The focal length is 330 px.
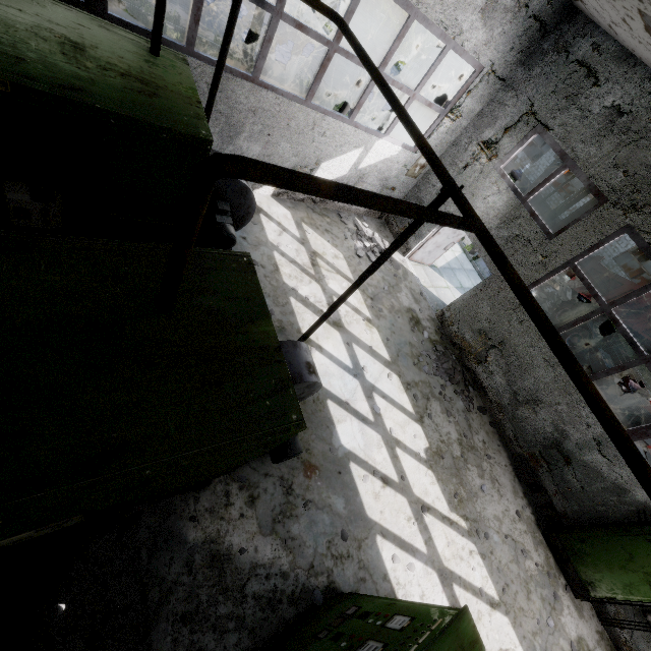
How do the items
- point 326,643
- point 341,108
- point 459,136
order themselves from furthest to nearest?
point 341,108 → point 459,136 → point 326,643

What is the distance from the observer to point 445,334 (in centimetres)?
1056

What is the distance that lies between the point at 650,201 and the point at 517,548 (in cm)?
810

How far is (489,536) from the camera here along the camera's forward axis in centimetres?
732

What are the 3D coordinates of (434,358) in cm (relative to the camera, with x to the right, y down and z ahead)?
(322, 97, 958)

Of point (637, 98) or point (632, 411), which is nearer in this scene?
point (637, 98)

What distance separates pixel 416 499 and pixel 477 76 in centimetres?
1035

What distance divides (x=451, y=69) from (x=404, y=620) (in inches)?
479

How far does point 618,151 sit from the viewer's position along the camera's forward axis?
23.1 ft

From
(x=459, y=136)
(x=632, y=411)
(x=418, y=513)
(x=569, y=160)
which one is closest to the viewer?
(x=418, y=513)

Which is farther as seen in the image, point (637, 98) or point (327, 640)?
point (637, 98)

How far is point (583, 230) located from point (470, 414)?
210 inches

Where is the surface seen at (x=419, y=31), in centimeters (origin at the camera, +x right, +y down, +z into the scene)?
(335, -1050, 1160)

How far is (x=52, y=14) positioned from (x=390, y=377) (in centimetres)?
827

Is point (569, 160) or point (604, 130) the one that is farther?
point (569, 160)

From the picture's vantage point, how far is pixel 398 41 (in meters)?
6.97

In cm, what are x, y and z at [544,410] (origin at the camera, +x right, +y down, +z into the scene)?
(569, 221, 845)

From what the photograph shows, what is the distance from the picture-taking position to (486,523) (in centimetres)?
746

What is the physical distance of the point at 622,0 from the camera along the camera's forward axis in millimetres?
5090

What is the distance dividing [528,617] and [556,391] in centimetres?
493

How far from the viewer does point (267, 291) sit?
297 inches

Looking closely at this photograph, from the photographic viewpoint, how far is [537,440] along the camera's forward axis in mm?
8617

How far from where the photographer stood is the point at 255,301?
3379 millimetres
